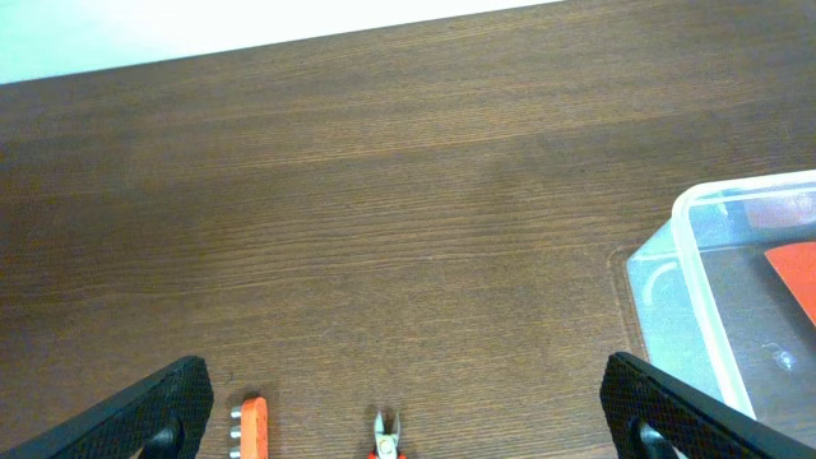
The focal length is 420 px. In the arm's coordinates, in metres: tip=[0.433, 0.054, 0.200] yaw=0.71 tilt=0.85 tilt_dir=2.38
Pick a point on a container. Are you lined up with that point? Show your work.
Container: pixel (706, 320)
Going straight down, the gripper lands at: (439, 393)
Error right in the image ~ 0.132 m
Error up in the image ~ 0.031 m
Image right, in the arm's axes = (cos(yaw), sin(yaw)) = (cos(0.71), sin(0.71)) = (0.758, 0.652)
Image up, in the arm's axes = (-sin(yaw), cos(yaw)) = (-0.652, 0.758)
Move = error right * image right + error up * image up = 0.132 * (0.758, 0.652) + 0.031 * (-0.652, 0.758) = (0.080, 0.110) m
Goal = tip + move = (0.433, 0.054) + (0.080, 0.110) = (0.513, 0.164) m
Distance to move = sqrt(0.080**2 + 0.110**2) = 0.136 m
Lined up (within 0.02 m)? 0.136 >= 0.02, so no
